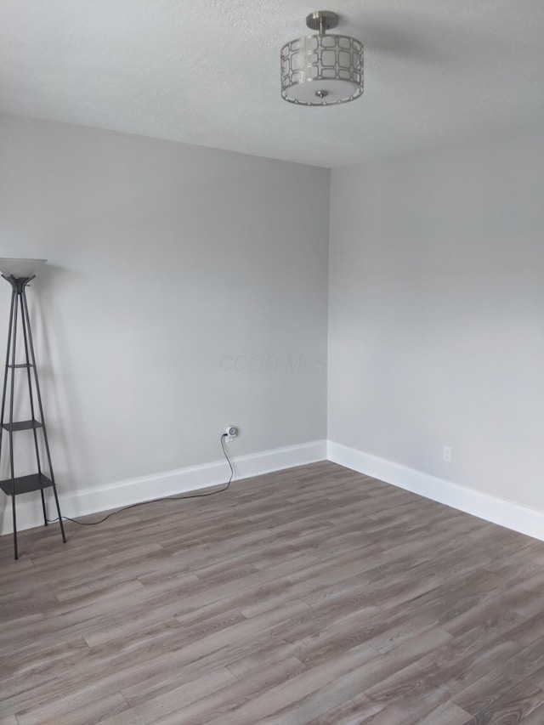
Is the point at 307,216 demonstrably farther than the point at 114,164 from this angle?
Yes

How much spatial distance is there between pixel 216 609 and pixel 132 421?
1.60 meters

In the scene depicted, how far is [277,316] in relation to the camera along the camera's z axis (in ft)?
14.9

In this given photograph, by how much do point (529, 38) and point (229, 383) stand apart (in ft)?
9.45

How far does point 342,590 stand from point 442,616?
0.49 metres

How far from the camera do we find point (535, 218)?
3291 mm

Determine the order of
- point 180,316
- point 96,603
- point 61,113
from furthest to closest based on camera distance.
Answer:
point 180,316 > point 61,113 > point 96,603

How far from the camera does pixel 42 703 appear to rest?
6.82 feet

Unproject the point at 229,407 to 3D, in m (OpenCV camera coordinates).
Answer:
(-0.33, 0.35, 4.33)

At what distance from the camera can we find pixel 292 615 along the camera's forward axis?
2.62 m

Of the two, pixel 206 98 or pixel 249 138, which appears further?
pixel 249 138

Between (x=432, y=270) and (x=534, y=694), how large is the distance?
2641 millimetres

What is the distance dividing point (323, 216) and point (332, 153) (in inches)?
26.3

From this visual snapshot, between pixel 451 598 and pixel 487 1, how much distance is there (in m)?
2.54

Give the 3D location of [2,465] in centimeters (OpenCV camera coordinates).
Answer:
(-164, 63, 342)

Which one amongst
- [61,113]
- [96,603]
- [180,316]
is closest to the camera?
[96,603]

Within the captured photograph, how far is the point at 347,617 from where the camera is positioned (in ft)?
8.54

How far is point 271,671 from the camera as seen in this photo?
2240mm

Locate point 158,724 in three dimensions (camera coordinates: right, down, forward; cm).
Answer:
(-40, 126, 196)

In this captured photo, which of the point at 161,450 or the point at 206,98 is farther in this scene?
the point at 161,450

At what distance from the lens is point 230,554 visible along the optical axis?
3.22m

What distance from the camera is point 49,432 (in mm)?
3584

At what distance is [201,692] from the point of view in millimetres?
2127
